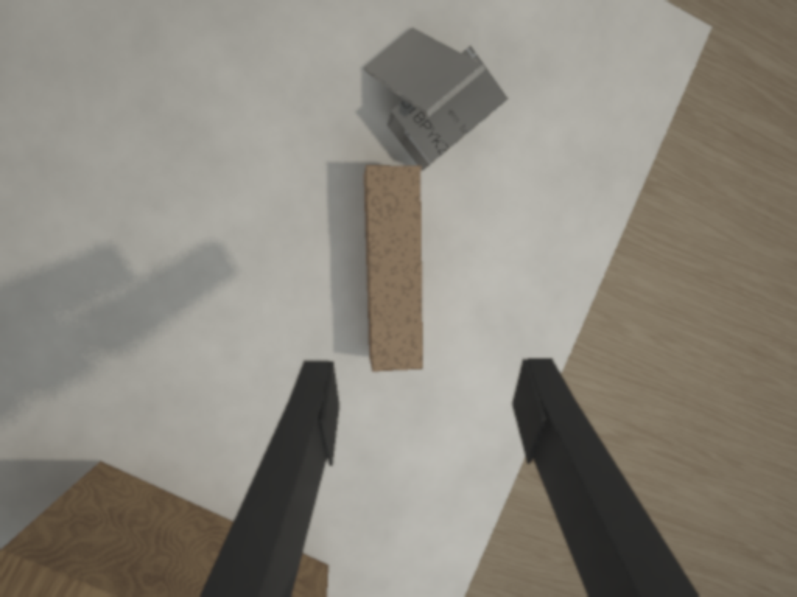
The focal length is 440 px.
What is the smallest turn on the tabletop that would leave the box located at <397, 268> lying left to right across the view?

about 89 deg

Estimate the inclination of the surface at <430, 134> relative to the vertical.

about 90 deg

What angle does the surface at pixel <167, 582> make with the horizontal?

about 90 deg

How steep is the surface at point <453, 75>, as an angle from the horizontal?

about 42 deg

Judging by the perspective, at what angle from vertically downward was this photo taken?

about 10 deg

